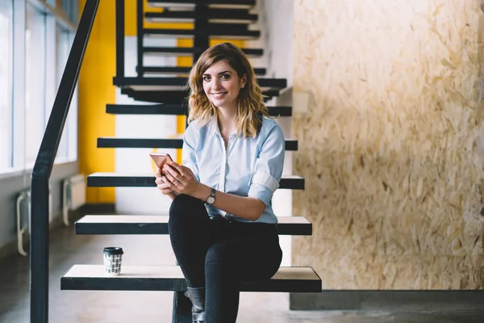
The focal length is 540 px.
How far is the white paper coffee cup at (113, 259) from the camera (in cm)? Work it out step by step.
Edge pixels: (113, 246), (113, 275)
Physical span ≈ 10.5 cm
Span in the image = 275 − 246 = 29 px
Distance = focal length × physical span ÷ span in the image = 540 × 10.5 ÷ 29 = 195.5 cm
